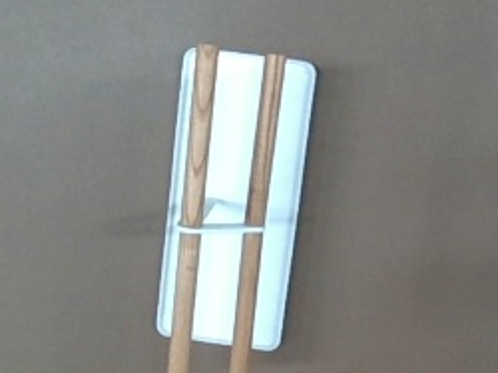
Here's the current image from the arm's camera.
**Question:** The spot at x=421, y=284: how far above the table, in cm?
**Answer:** about 0.0 cm

